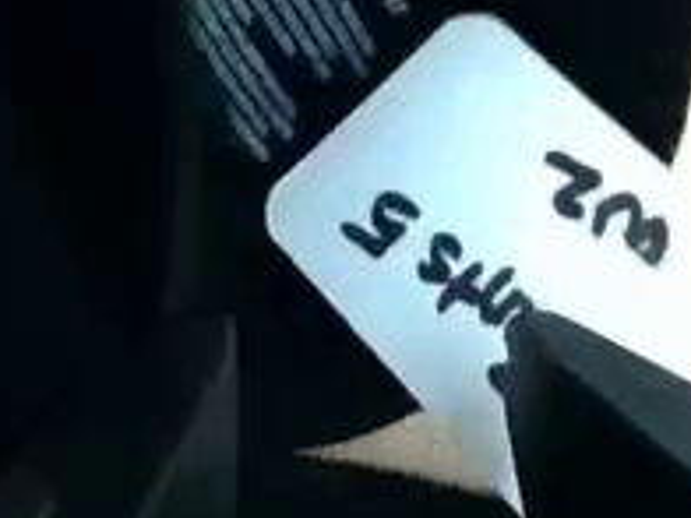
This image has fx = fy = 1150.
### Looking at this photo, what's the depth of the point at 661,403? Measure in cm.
8.6 cm

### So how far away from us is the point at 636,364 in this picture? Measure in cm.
9.4 cm

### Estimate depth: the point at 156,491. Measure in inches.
2.8 in

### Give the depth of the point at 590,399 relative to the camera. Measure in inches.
3.4 in

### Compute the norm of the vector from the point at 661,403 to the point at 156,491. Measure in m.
0.038 m

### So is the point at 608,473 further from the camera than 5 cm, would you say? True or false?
true

